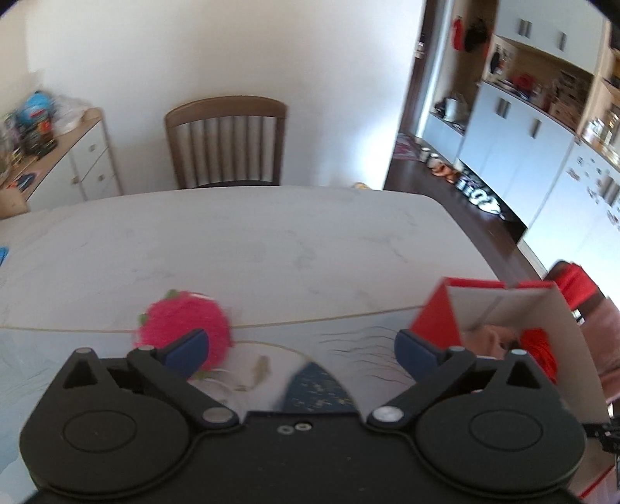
### the depth at the pale marble-patterned desk at (271, 240) in meters? Return JSON.
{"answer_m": 0.430}

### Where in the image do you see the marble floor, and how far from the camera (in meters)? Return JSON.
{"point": null, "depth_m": null}

### Please report the distance between the lens and the spot at (348, 119). Use meters. Return JSON.
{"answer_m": 1.098}

